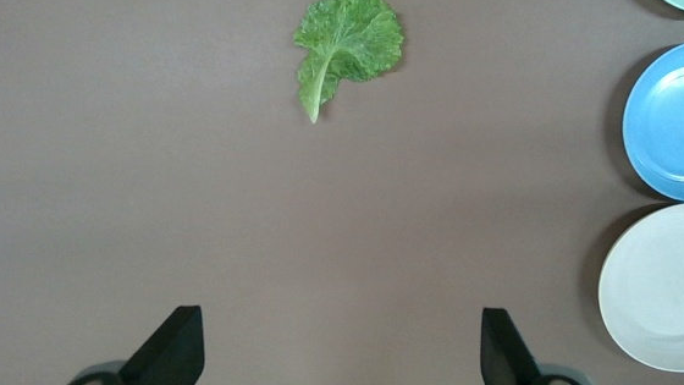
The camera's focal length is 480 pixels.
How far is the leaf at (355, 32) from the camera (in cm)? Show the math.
Real span ≈ 14.0 cm
Endpoints: (296, 75), (390, 8)
Apparent span = √((390 - 296)² + (75 - 8)²) = 115 px
Distance = focal length × real span / apparent span = 480 × 14.0 / 115 = 58.4 cm
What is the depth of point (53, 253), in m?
0.641
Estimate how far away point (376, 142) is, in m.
0.605
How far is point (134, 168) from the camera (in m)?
0.620
